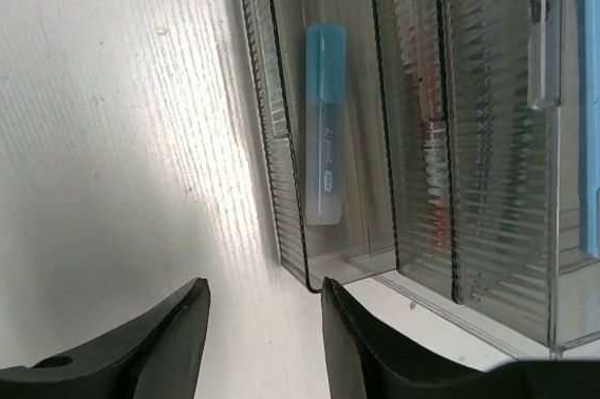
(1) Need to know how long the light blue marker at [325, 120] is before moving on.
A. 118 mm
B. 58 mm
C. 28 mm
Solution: A
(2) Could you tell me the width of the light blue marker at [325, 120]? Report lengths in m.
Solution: 0.022 m.
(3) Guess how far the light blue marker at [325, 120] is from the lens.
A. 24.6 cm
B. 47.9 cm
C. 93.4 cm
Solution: A
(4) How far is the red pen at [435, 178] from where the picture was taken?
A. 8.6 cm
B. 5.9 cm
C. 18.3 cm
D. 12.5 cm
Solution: C
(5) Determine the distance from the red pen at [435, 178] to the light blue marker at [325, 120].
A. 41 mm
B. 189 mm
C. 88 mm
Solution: C
